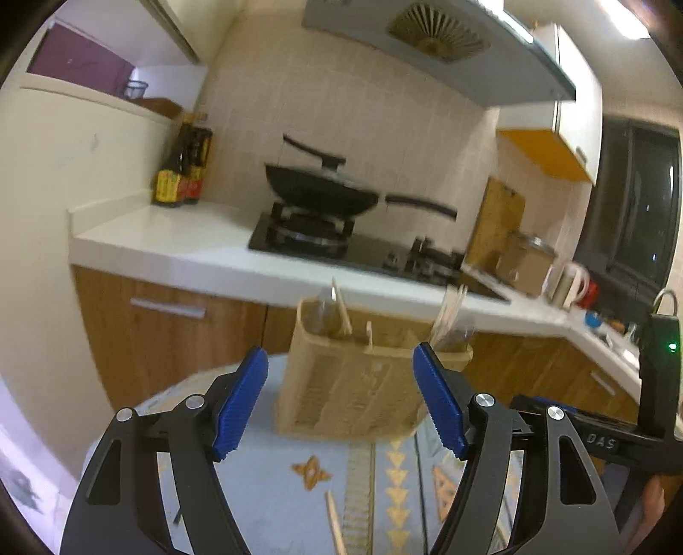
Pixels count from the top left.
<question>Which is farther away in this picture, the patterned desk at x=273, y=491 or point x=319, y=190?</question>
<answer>point x=319, y=190</answer>
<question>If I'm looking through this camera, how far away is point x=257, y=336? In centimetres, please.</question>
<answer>44</answer>
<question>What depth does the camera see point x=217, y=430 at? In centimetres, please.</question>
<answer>6</answer>
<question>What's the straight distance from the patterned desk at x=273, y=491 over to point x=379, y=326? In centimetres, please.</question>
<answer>21</answer>
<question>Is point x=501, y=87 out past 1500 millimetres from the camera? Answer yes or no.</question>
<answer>No</answer>
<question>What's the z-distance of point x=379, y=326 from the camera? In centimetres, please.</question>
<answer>29</answer>
